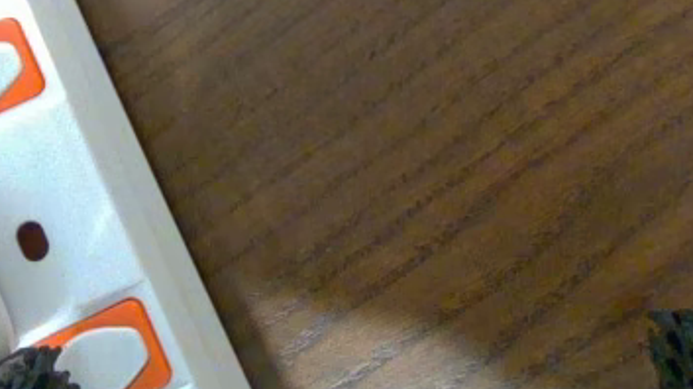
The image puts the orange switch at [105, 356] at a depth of 10 cm.
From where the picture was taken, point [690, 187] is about 10 cm away.
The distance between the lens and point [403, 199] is 11 cm.
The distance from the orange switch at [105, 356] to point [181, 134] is 4 cm.
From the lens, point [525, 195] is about 11 cm away.
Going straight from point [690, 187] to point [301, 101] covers 7 cm.
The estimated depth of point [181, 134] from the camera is 12 cm.
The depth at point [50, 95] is 11 cm.
